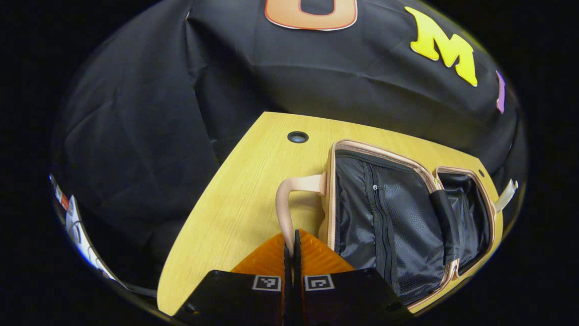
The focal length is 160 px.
Euclidean distance the spot at pixel [236, 112] to the spot at pixel [334, 116] (m): 0.317
camera proximity the spot at pixel [246, 219] vs the spot at pixel [334, 116]: spot at pixel [246, 219]
range the spot at pixel [402, 169] to the spot at pixel [169, 109] (m): 0.595
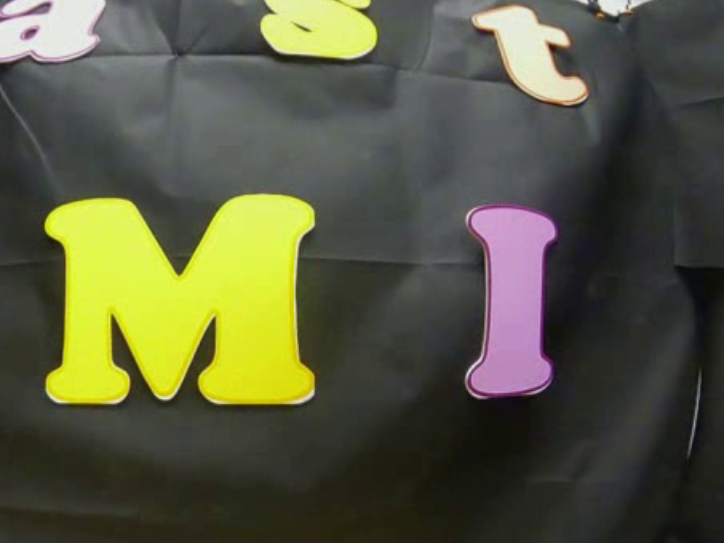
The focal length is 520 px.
Euclidean distance the spot at pixel [266, 294] to the spot at pixel [349, 417] (m): 0.209
range the spot at pixel [274, 360] to the spot at pixel [457, 492] (m): 0.343
